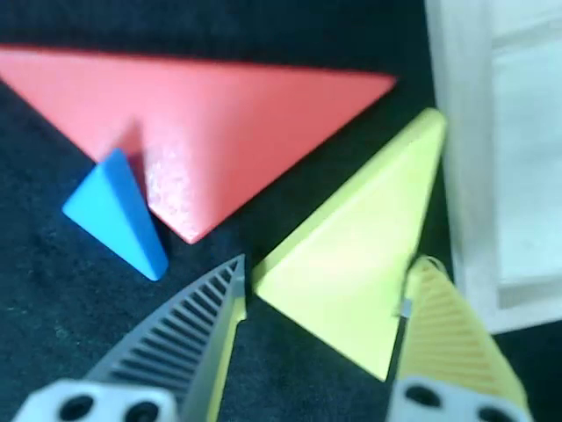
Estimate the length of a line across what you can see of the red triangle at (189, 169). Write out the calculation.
Physical size ≈ 4.8 cm
Edges: (184, 238), (197, 61)
Apparent size = √((197 - 184)² + (238 - 61)²) = 177 px
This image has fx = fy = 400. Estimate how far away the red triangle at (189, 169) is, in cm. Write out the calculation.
Depth = focal length · physical size / apparent size = 400 · 4.8 / 177 = 10.8 cm
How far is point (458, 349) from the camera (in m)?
0.09
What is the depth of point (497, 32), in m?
0.09
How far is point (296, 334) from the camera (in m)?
0.14
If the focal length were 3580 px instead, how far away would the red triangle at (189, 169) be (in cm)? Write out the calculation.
Depth = focal length · physical size / apparent size = 3580 · 4.8 / 177 = 97.1 cm
